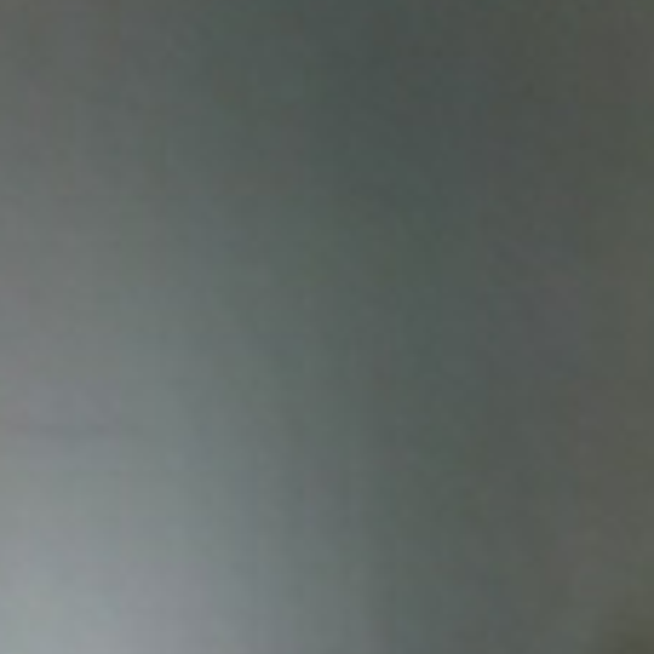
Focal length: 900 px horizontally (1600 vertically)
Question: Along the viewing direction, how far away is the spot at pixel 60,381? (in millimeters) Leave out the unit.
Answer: 159

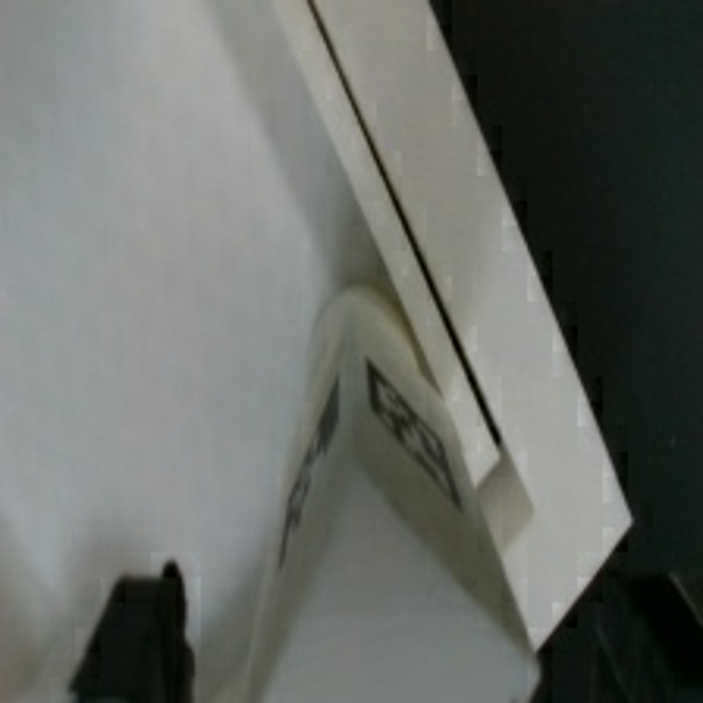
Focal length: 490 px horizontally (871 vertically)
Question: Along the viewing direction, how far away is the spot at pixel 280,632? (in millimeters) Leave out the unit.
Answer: 68

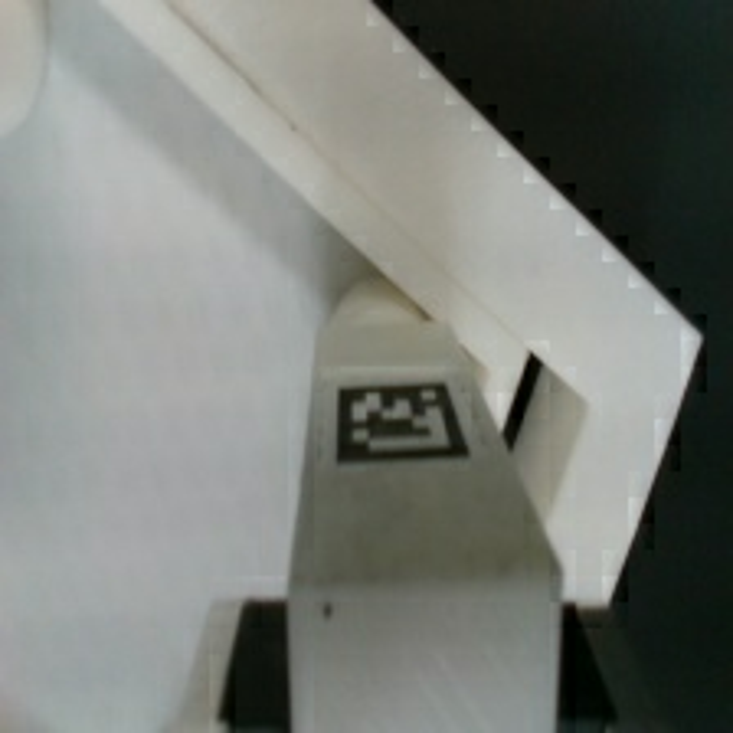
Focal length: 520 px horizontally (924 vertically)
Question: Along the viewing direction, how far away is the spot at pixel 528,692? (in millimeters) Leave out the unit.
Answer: 62

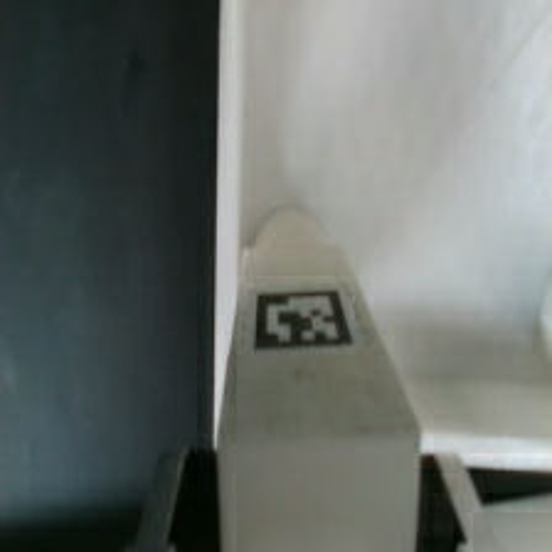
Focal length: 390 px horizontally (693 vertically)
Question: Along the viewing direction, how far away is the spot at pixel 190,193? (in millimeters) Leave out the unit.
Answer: 147

